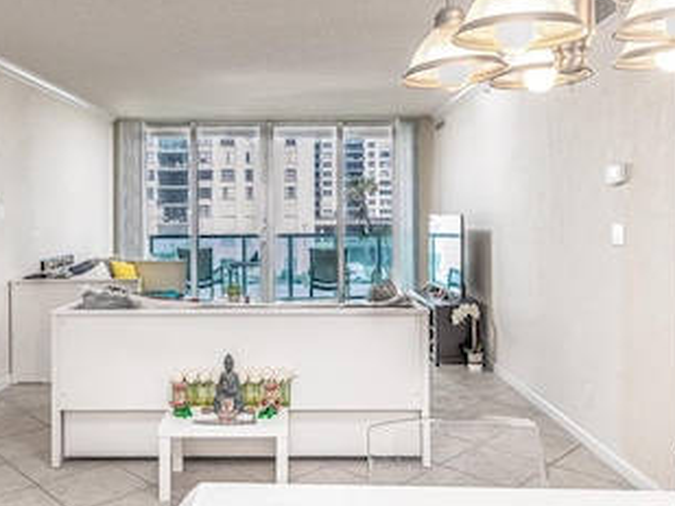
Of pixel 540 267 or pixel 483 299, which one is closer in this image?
pixel 540 267

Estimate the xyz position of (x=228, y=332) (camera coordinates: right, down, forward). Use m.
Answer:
(-0.62, 0.43, 3.41)

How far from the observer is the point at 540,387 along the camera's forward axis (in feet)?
14.8

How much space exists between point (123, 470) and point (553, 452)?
93.0 inches

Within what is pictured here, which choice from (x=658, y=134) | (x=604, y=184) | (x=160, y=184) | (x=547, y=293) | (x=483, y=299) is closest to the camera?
(x=658, y=134)

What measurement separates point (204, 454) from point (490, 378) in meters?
2.73

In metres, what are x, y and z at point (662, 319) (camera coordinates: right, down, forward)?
(1.40, 0.28, 2.95)

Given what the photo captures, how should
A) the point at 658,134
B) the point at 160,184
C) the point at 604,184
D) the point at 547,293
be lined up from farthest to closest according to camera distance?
the point at 160,184 → the point at 547,293 → the point at 604,184 → the point at 658,134

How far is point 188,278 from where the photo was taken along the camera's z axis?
7.86 meters

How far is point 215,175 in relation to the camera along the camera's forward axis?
25.7 ft

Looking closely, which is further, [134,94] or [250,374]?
[134,94]

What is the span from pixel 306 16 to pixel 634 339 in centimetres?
247

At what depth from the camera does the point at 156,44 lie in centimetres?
417

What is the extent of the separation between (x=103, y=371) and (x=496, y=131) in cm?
365

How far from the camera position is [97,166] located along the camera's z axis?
6.95 metres

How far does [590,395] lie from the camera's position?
3.72 m

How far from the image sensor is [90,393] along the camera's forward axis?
3.35m

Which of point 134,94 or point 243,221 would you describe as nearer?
point 134,94

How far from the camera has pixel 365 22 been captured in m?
3.83

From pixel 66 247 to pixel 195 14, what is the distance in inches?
134

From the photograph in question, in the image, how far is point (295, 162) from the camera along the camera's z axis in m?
7.90

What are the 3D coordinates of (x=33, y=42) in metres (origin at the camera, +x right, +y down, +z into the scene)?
(-2.11, -1.46, 3.99)

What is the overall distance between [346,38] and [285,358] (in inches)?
86.0
